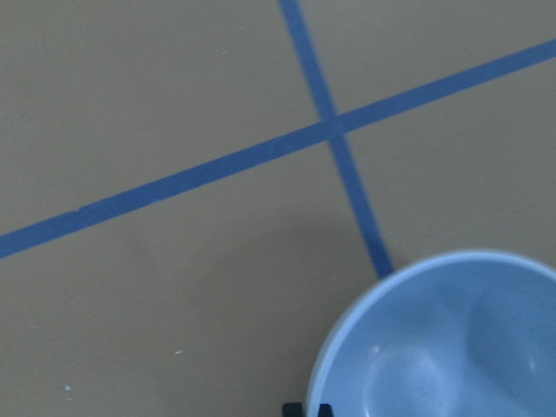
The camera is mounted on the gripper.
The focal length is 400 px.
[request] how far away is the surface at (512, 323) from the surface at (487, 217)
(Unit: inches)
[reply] My estimate is 2.5 inches.
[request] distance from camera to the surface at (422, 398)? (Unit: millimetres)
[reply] About 204 millimetres from the camera.
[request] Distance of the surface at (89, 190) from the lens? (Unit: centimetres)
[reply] Somewhere near 19.7 centimetres.
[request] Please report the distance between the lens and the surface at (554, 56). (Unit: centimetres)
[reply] The camera is 24.1 centimetres from the surface at (554, 56).
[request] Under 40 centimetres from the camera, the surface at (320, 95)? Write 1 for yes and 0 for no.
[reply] 1
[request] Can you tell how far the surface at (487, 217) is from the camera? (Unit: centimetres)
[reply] Depth: 23.0 centimetres.
